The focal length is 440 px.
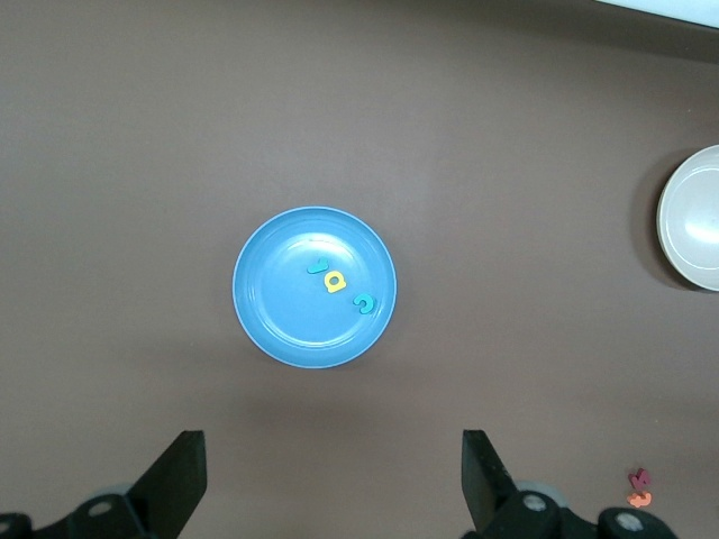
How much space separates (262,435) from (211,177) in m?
0.33

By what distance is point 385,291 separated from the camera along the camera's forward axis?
54.8 centimetres

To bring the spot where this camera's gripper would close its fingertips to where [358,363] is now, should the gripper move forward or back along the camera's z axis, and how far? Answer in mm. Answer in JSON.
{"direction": "forward", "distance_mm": 399}

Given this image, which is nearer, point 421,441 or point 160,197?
point 160,197

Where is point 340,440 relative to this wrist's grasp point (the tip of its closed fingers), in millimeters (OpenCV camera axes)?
(-18, 154, 401)

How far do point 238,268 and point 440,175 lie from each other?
28.1cm

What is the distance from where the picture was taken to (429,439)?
57.6cm

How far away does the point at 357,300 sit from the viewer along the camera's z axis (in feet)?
1.81

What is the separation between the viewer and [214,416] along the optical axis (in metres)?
0.55

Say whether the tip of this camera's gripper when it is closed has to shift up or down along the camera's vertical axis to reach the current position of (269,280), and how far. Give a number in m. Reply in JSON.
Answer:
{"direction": "up", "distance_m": 0.055}

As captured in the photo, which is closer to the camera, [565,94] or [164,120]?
[164,120]

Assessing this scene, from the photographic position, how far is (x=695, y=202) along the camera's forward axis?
598 millimetres

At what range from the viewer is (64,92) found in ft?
1.70

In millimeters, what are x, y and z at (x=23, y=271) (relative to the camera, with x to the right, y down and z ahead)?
(-410, -4, 520)

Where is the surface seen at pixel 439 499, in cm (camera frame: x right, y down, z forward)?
(10.3, 30.2, 58.0)

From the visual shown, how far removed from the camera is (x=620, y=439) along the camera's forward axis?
1.976 ft

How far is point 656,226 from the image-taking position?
595mm

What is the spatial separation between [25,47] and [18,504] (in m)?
0.55

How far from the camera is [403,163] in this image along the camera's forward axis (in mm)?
559

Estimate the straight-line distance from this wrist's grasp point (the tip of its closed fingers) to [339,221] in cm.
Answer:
39.9

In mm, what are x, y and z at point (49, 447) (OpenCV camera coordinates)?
(-385, 213, 531)

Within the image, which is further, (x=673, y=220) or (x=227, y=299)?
(x=673, y=220)

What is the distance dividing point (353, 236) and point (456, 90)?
0.23 metres

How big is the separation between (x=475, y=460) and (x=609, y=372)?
22.23 inches

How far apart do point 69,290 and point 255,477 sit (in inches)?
12.94
